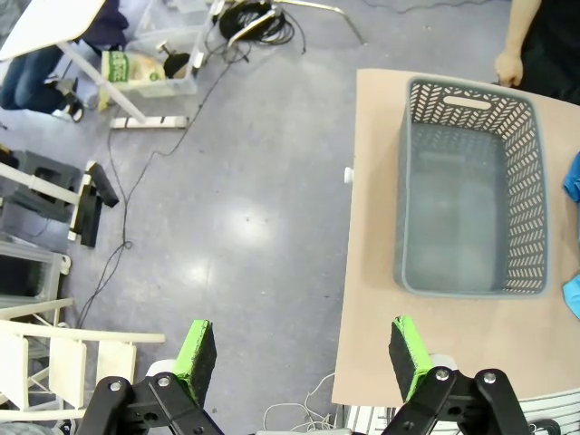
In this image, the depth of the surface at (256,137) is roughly 1.53 m.
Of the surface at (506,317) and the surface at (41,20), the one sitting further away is the surface at (41,20).
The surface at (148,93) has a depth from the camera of 1.64 m.
